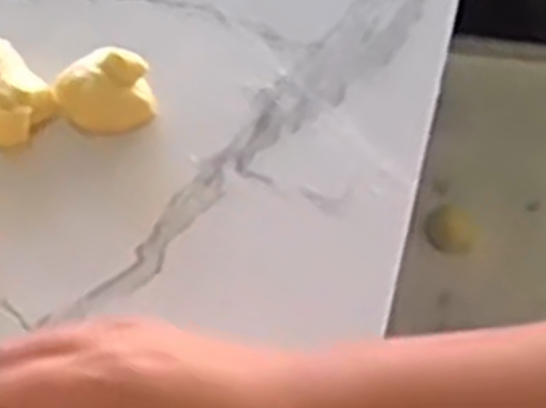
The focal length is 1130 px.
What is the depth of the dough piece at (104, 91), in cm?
50.6
